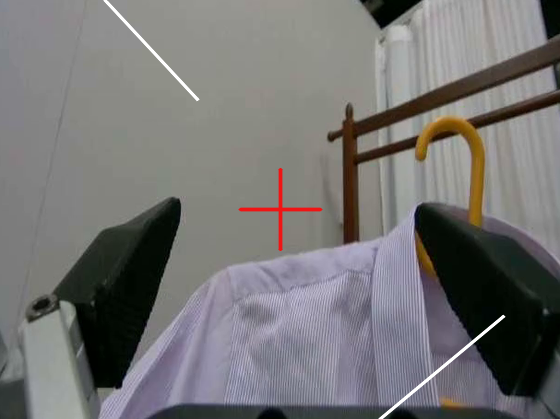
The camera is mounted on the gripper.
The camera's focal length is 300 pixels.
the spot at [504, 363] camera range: 3 inches
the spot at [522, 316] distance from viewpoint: 3 inches
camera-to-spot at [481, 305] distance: 4 inches
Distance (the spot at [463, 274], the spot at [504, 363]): 1 inch
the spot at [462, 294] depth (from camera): 4 inches
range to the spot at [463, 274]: 4 inches
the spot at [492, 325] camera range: 3 inches
